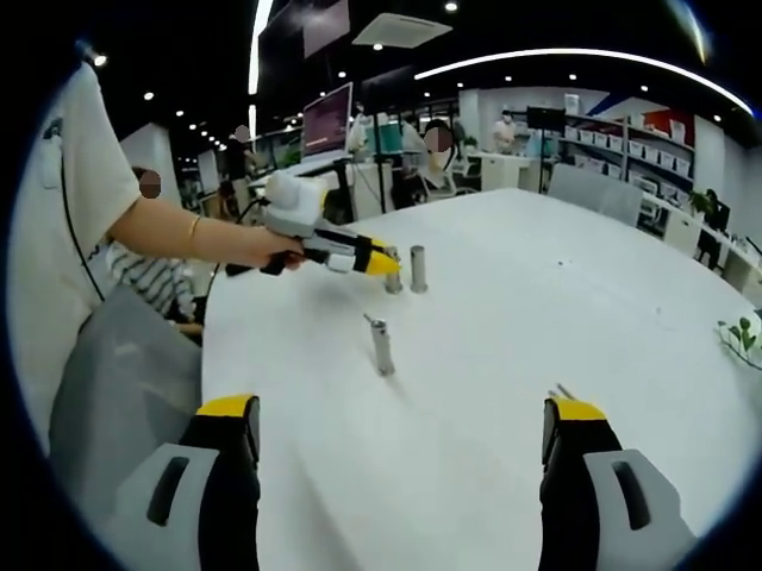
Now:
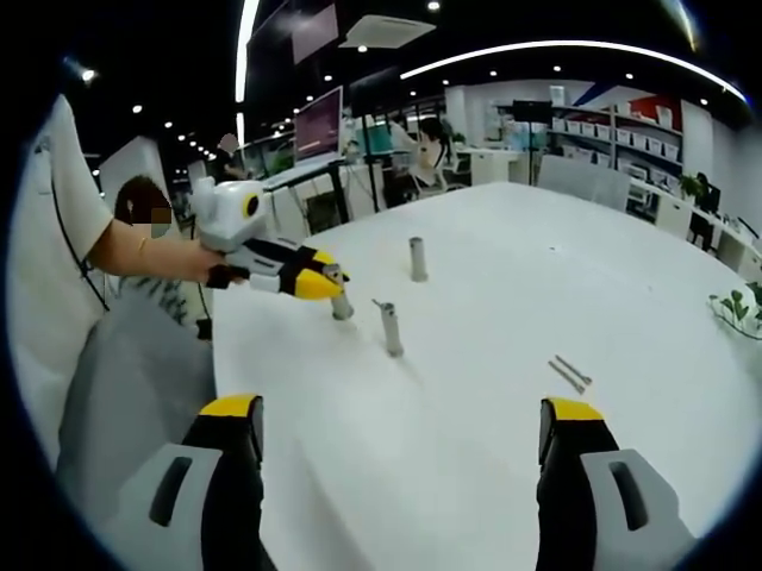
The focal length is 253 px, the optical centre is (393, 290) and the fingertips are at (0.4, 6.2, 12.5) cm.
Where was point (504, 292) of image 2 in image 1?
[507, 308]
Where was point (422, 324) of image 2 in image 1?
[418, 340]
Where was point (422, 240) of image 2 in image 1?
[423, 249]
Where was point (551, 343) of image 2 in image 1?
[553, 367]
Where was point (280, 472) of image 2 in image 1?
[276, 474]
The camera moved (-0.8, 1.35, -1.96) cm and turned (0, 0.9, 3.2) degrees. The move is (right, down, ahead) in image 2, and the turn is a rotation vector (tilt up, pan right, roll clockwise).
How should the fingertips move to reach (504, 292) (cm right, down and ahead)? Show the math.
Match in image 1: (507, 308)
Lens distortion: too large to triangulate
Estimated depth: about 33.2 cm
Right of the camera: about 15.5 cm
Down from the camera: about 0.2 cm
From the fingertips = (right, down, depth) - fingertips = (15.5, 0.2, 33.2) - (0.4, 6.2, 12.5) = (15.1, -6.0, 20.7) cm
Between the fingers? no
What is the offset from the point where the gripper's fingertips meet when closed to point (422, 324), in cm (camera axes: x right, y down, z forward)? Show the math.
Match in image 1: (418, 340)
Lens distortion: small
Corrected for the turn = (418, 340) rotated by (0, -0.9, -3.2) degrees = (417, 339)
Parallax in y = 339 - 324 = 15 px
Pixels from centre = 339 - 290 = 49 px
Depth = (focal length * move down - pixels from centre * move ahead) / parallax = (253 * 1.35 - 49 * (-1.96)) / 15 = (341.55 - (-96.04)) / 15 = 437.59 / 15 = 29.2 cm
Right of the camera = (x - centre x) * depth / focal length = (422 - 393) * 29.2 / 253 = 3.3 cm
Down from the camera = (y - centre y) * depth / focal length = (324 - 290) * 29.2 / 253 = 3.9 cm
From the fingertips = (right, down, depth) - fingertips = (3.3, 3.9, 29.2) - (0.4, 6.2, 12.5) = (2.9, -2.3, 16.7) cm
Between the fingers? no
